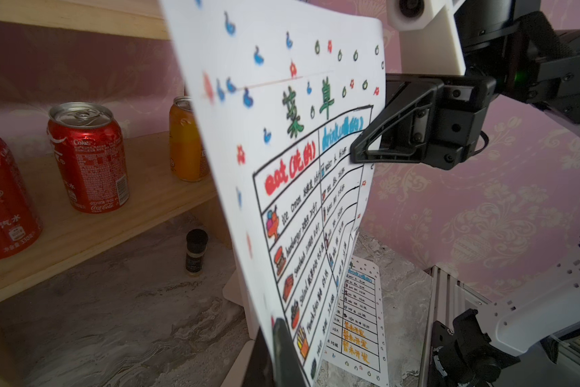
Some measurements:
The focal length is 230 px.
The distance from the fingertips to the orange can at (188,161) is 12.3 inches.
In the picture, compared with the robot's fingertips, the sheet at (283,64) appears higher.
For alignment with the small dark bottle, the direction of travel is left.
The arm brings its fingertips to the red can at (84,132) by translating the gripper 7.5 inches left, 1.6 inches up and 6.7 inches forward.
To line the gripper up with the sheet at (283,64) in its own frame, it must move 3.6 inches up.
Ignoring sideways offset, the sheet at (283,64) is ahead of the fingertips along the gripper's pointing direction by 1.6 inches.
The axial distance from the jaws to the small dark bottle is 12.1 inches.
